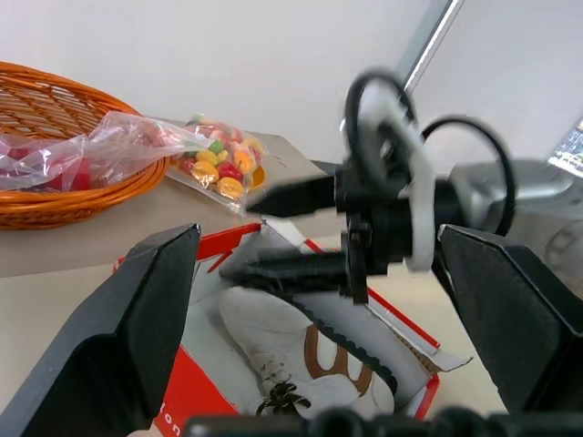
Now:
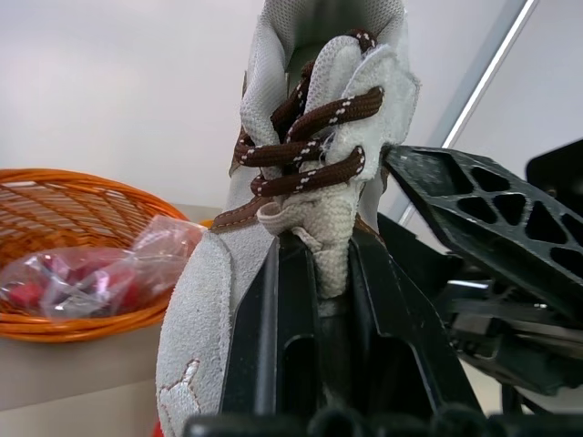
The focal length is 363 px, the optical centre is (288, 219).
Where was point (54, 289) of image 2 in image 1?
out of view
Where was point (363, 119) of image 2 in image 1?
out of view
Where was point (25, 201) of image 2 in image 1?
out of view
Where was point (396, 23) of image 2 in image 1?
out of view
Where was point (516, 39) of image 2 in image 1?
out of view
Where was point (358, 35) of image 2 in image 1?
out of view
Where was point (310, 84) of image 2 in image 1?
out of view
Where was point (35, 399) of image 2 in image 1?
out of view
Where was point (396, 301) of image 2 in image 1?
on the gripper
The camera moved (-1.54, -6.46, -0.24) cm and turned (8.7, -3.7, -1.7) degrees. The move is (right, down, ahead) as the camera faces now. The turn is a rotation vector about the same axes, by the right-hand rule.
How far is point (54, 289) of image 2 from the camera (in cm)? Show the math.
Same point in image 1: out of view, so can't triangulate
Estimated depth ≈ 29.5 cm
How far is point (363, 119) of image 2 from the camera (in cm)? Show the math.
Same point in image 1: out of view, so can't triangulate
Estimated depth ≈ 8.3 cm
